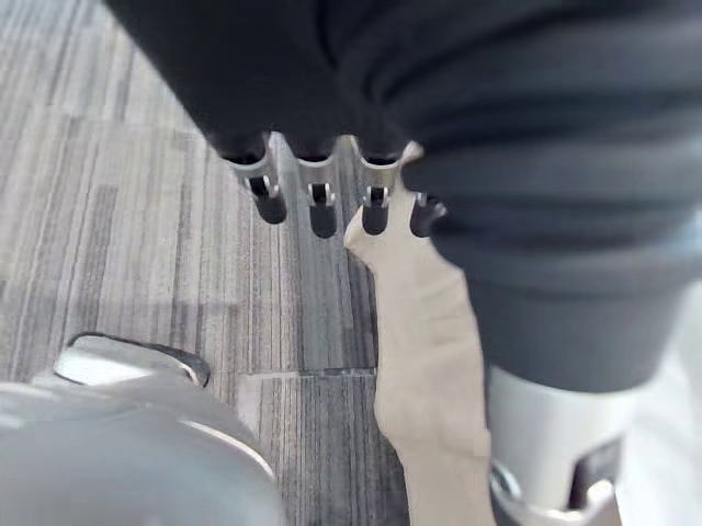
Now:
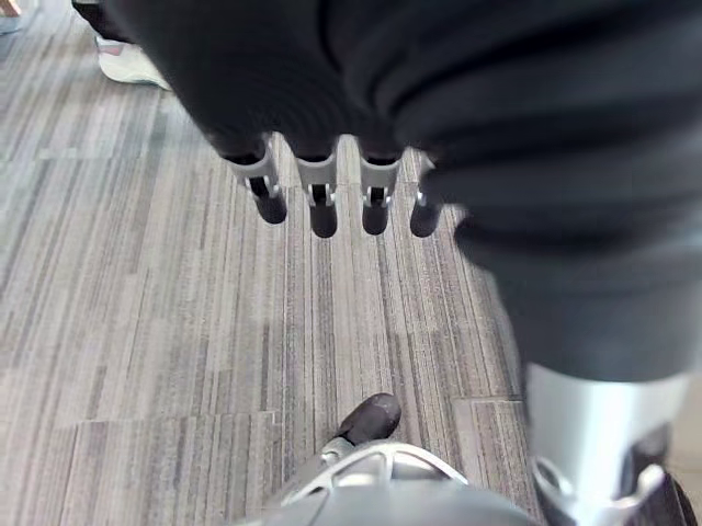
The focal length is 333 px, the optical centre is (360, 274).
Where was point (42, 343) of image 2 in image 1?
out of view
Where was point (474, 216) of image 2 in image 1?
on the gripper
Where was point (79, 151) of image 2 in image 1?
out of view
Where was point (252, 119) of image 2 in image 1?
on the gripper
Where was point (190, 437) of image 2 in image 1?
out of view
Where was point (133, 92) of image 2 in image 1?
out of view
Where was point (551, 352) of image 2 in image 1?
on the gripper
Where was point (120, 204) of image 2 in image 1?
out of view
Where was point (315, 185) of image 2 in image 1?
on the gripper
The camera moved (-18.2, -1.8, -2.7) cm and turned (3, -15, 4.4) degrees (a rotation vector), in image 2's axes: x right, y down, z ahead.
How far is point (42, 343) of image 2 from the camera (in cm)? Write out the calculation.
Match in image 1: out of view, so can't triangulate
Depth ≈ 55.2 cm
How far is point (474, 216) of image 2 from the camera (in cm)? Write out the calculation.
Match in image 1: it moves with the camera, so can't triangulate
Depth ≈ 7.0 cm
